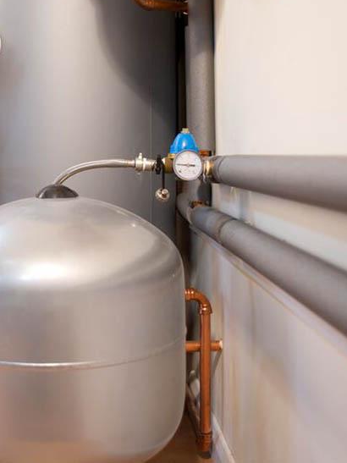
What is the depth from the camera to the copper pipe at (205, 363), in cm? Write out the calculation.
Edge pixels: (203, 293), (203, 457)
Actual size parallel to the image plane: about 26.0 cm
Size in pixels = 457 - 293 = 164 px
Focal length: about 620 px
Depth = focal length * actual size / size in pixels = 620 * 26.0 / 164 = 98.3 cm
